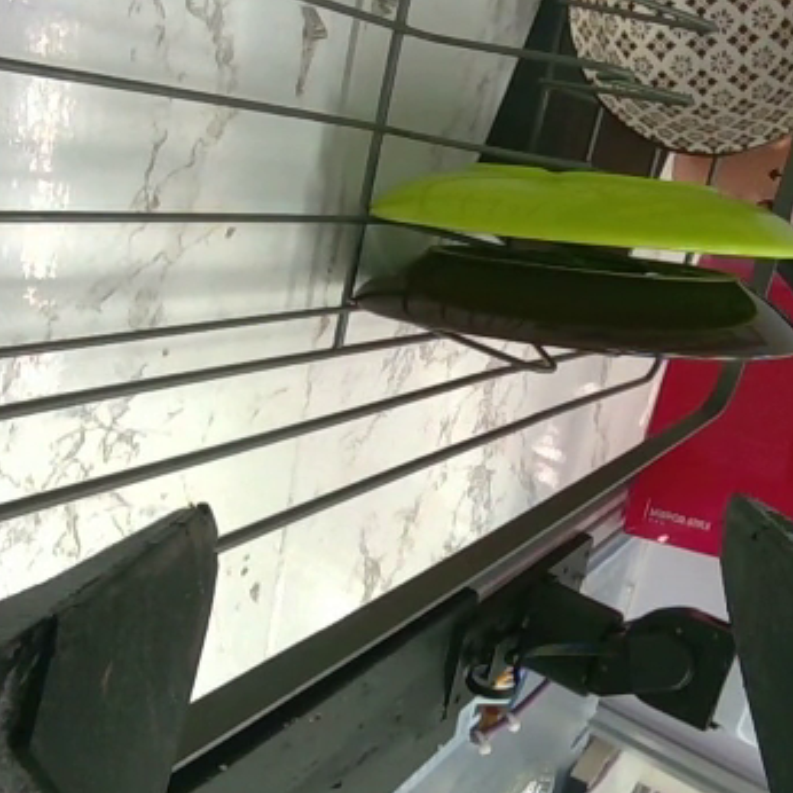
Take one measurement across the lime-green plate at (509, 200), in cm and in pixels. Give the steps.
True size ~ 12.5 cm
Edges: (391, 192), (787, 224)
Size in the image = sqrt((787 - 391)**2 + (224 - 192)**2) = 397 px
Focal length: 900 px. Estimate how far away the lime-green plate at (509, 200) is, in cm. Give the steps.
Distance = focal length * true size / size in the image = 900 * 12.5 / 397 = 28.3 cm
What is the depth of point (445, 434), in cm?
44.8
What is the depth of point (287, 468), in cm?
34.3
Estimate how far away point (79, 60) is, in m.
0.21
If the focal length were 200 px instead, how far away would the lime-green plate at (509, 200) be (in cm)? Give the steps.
Distance = focal length * true size / size in the image = 200 * 12.5 / 397 = 6.3 cm
